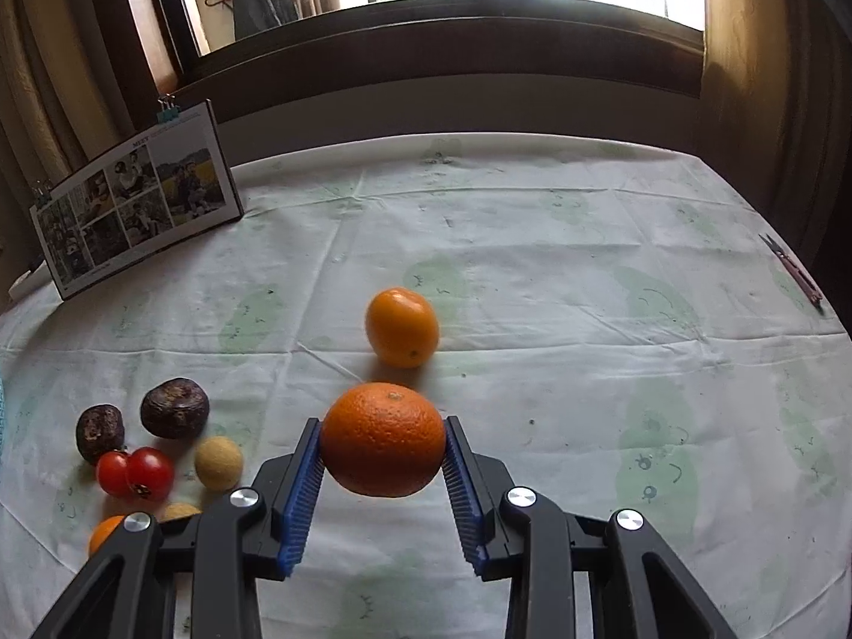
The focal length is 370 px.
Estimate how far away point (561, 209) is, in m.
0.271
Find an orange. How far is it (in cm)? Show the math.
Location: (380, 436)
Edges: (321, 432), (444, 447)
Span in the image = sqrt((444 - 321)**2 + (447 - 432)**2) = 124 px
Physical span ~ 3.6 cm
Distance from the camera = focal length * physical span / span in the image = 370 * 3.6 / 124 = 10.7 cm
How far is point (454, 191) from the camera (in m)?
0.315
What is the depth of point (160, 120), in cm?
29.8
